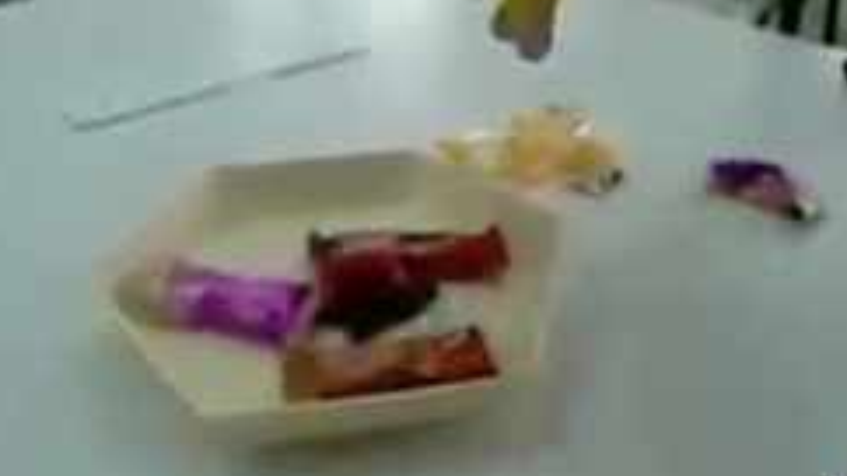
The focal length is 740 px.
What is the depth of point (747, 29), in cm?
82.5
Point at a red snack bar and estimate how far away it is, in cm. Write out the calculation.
Position in the image: (327, 372)
Opposite edges: (286, 374), (492, 355)
Span in pixels = sqrt((492 - 286)**2 + (374 - 355)**2) = 207 px
True span ~ 8.1 cm
Distance = focal length * true span / span in pixels = 740 * 8.1 / 207 = 29.0 cm
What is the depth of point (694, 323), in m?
0.329
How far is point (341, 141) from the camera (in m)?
0.522
